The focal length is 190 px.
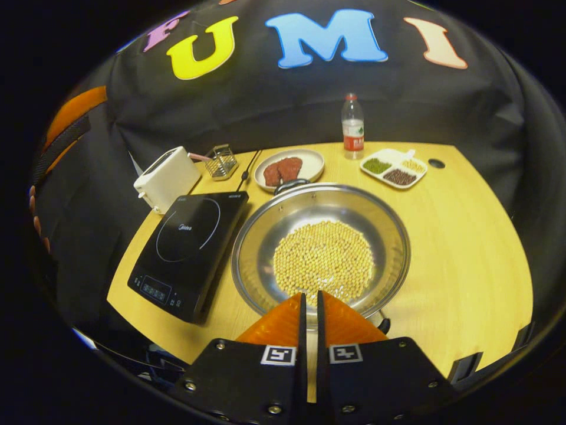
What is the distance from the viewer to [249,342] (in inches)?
3.02

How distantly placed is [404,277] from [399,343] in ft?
0.557

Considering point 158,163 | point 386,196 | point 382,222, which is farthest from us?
point 158,163

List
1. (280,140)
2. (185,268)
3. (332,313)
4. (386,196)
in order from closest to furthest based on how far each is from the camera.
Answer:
(332,313)
(185,268)
(386,196)
(280,140)

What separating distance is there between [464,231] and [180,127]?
97.7 cm

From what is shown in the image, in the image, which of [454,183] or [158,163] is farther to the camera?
[158,163]

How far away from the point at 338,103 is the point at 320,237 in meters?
0.506

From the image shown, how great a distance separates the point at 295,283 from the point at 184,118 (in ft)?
2.504

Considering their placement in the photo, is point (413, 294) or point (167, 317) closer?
point (413, 294)

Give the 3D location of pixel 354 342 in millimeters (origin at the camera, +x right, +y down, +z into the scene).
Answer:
(34, 76, 70)

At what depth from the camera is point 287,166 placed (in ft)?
1.720

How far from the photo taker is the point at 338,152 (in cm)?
57.2

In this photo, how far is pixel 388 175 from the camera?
0.409 m

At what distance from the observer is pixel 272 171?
53.6 centimetres

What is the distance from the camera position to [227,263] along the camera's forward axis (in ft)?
1.185

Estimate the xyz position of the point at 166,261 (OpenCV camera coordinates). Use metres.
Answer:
(-0.252, 0.114, 0.335)

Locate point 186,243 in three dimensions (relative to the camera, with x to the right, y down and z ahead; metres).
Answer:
(-0.206, 0.071, 0.358)

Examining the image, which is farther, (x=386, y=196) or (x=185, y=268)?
(x=386, y=196)

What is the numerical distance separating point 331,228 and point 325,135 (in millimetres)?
453

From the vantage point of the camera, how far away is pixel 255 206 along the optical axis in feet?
1.567

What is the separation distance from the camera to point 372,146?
0.551 meters

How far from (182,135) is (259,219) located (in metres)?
0.624

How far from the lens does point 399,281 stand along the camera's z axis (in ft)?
0.633
